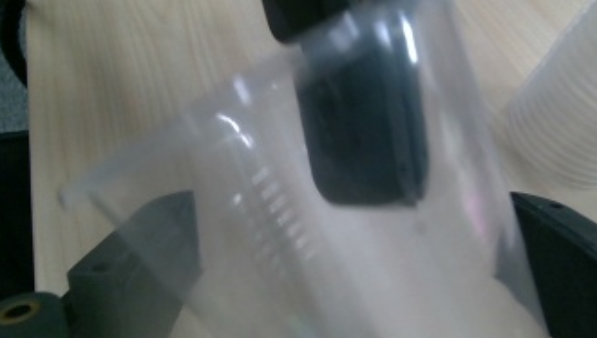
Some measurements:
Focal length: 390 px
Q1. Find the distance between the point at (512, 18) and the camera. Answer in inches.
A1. 10.7

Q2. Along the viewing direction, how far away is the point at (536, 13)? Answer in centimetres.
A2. 27.7

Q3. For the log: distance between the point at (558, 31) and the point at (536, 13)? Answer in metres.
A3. 0.021

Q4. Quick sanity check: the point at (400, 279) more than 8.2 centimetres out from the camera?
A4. Yep.

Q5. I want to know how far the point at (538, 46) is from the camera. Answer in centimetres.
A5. 25.6

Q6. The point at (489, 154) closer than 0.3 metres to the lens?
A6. Yep.

